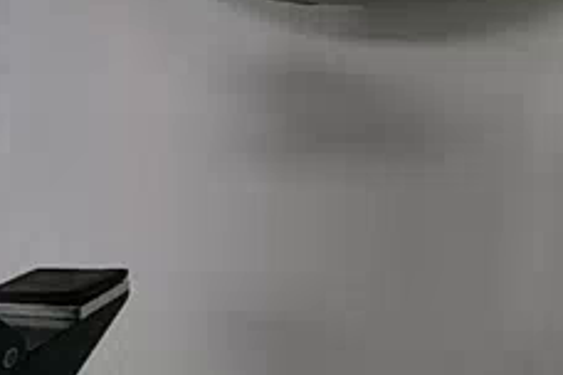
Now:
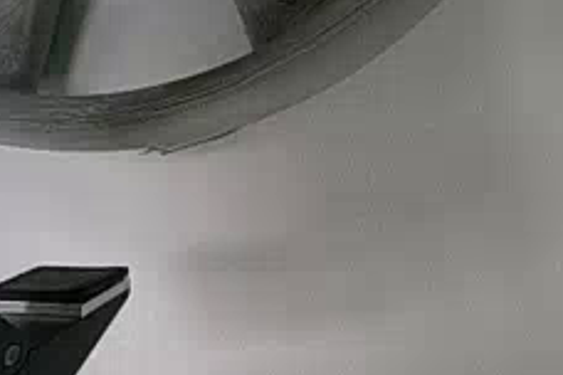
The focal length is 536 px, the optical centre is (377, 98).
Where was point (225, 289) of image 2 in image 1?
[251, 127]
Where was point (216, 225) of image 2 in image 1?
[267, 74]
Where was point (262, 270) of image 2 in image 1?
[288, 123]
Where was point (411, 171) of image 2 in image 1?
[441, 94]
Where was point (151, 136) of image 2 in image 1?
out of view
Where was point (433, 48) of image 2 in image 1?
[500, 7]
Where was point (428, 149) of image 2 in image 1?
[463, 83]
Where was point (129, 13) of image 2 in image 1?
out of view
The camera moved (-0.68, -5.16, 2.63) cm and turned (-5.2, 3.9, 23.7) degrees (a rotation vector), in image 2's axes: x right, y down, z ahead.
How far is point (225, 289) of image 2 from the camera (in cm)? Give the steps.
Match in image 1: (251, 127)
Lens distortion: small
Without the rotation = (251, 127) rotated by (5.2, -3.9, -23.7) degrees = (226, 136)
Shift in y = 136 - 289 = -153 px
Pixels from centre = 136 - 98 = 38 px
Depth = (focal length × move down - pixels from centre × move ahead) / shift = (536 × (-5.16) - 38 × 2.63) / (-153) = (-2765.76 - 99.94) / (-153) = -2865.7 / (-153) = 18.7 cm
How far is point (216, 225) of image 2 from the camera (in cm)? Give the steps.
Match in image 1: (267, 74)
Lens distortion: small
Without the rotation = (267, 74) rotated by (5.2, -3.9, -23.7) degrees = (218, 80)
Shift in y = 80 - 225 = -145 px
Pixels from centre = 80 - 98 = -18 px
Depth = (focal length × move down - pixels from centre × move ahead) / shift = (536 × (-5.16) - (-18) × 2.63) / (-145) = (-2765.76 - (-47.34)) / (-145) = -2718.42 / (-145) = 18.7 cm
